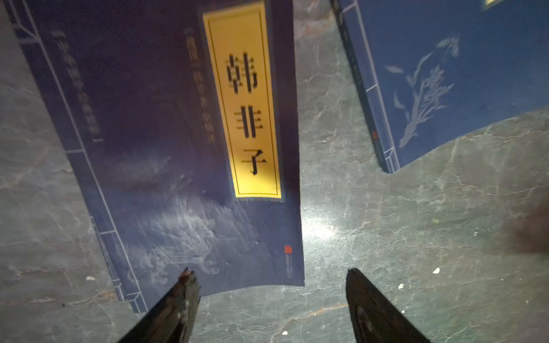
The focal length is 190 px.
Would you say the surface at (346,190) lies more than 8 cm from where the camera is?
yes
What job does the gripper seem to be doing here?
It seems to be handling or about to pick up one of the books, though the photo alone doesn't make that certain.
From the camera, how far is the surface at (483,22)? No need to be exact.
I'd estimate 13 cm.
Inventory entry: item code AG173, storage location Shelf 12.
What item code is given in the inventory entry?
The item code is AG173.
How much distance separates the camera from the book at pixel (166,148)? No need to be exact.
I'd estimate 12 cm.
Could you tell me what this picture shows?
Two dark blue, traditionally styled books, one with a yellow title label bearing Chinese characters, lie on a grey marbled surface, with two dark gripper fingers at the bottom edge.
